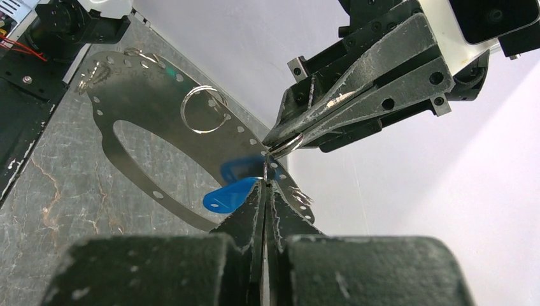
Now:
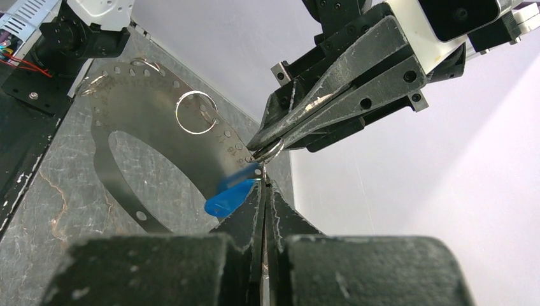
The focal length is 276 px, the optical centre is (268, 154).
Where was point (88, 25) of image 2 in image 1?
[88, 11]
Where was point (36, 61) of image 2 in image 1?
[31, 44]
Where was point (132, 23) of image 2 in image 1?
[132, 11]
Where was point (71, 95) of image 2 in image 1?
[66, 81]
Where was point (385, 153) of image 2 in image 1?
[382, 153]
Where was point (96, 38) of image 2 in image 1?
[95, 24]
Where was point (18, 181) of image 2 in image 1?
[9, 167]
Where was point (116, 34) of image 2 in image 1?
[115, 21]
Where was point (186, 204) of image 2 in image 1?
[181, 197]
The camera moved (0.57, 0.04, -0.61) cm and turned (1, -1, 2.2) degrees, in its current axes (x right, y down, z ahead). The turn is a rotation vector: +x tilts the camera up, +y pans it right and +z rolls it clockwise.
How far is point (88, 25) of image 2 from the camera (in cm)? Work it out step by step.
In image 1: (88, 11)
Lens distortion: small
Corrected for the turn = (88, 11) rotated by (-1, 1, -2.2) degrees = (91, 25)
Parallax in x = 91 - 88 = 3 px, too small to triangulate
Estimated depth ≈ 37.6 cm
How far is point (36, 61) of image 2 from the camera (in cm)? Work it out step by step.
In image 1: (31, 44)
Lens distortion: small
Corrected for the turn = (31, 44) rotated by (-1, 1, -2.2) degrees = (37, 60)
Parallax in x = 37 - 36 = 1 px, too small to triangulate
Estimated depth ≈ 43.2 cm
